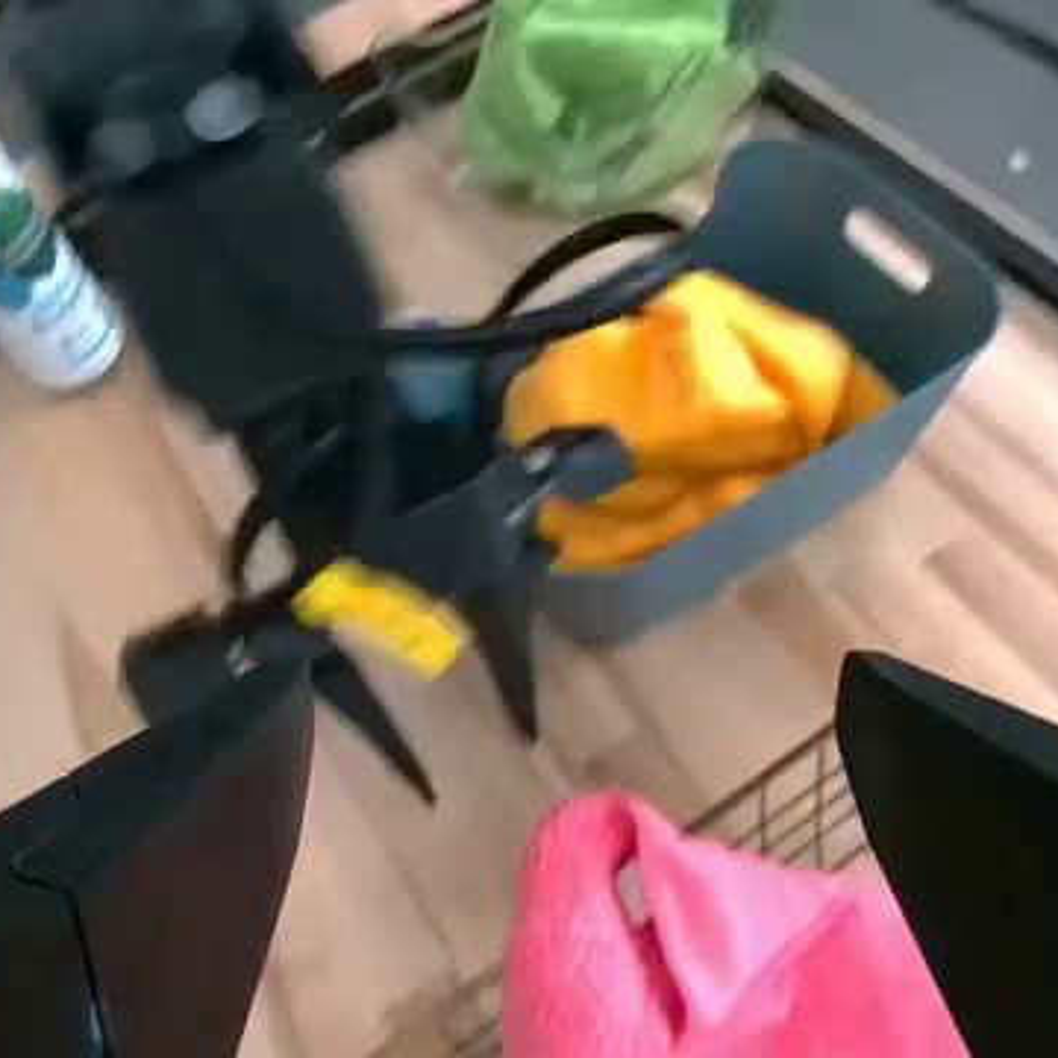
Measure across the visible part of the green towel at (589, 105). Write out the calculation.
True size ≈ 19.2 cm
Edge pixels: (462, 105), (739, 105)
Size in pixels = 739 - 462 = 277 px
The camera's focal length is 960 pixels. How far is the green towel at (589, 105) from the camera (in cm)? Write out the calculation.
Depth = focal length · true size / size in pixels = 960 · 19.2 / 277 = 66.5 cm
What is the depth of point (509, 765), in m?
0.492
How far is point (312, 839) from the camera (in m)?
0.486
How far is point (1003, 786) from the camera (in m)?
0.077
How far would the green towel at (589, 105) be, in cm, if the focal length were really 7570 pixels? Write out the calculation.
Depth = focal length · true size / size in pixels = 7570 · 19.2 / 277 = 524.7 cm
